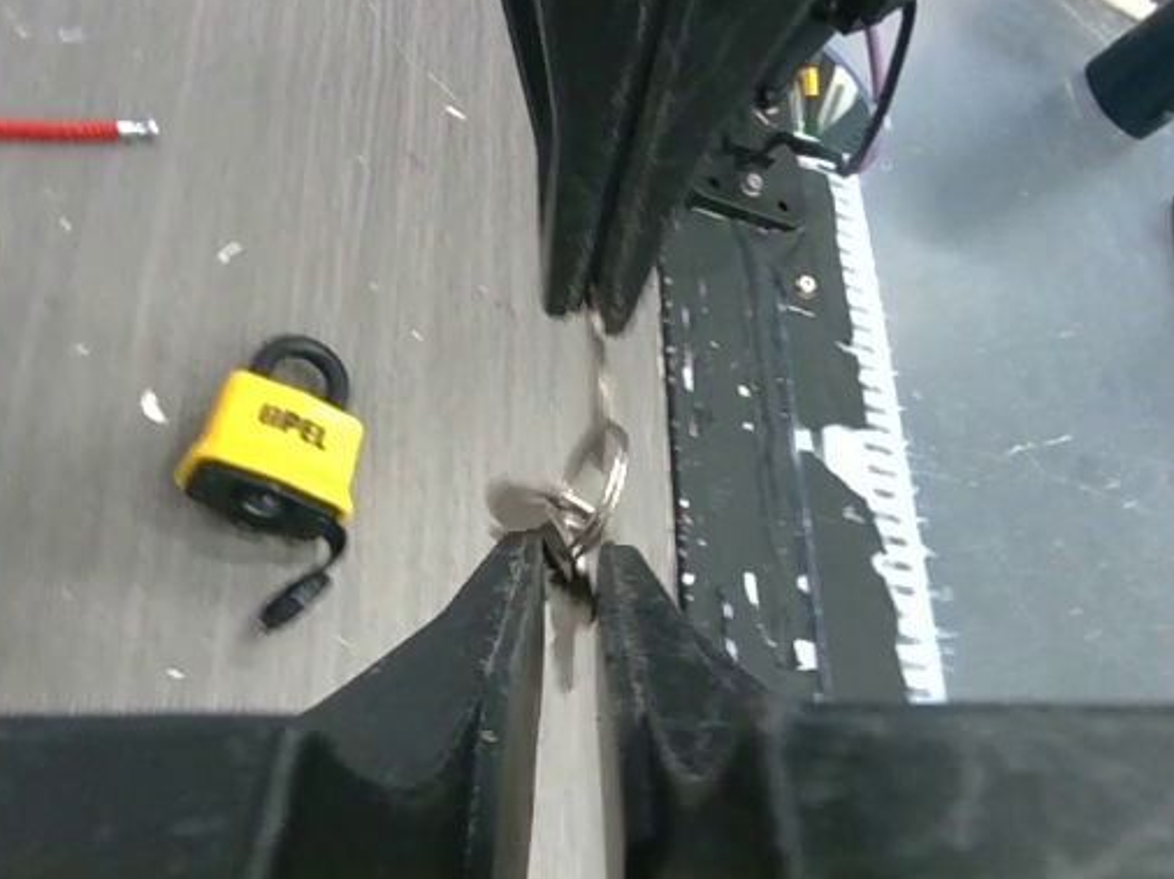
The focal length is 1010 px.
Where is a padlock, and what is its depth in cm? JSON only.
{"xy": [272, 458], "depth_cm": 29.3}
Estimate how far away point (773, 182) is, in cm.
49.2
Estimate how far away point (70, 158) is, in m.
0.330
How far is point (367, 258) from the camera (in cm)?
37.2
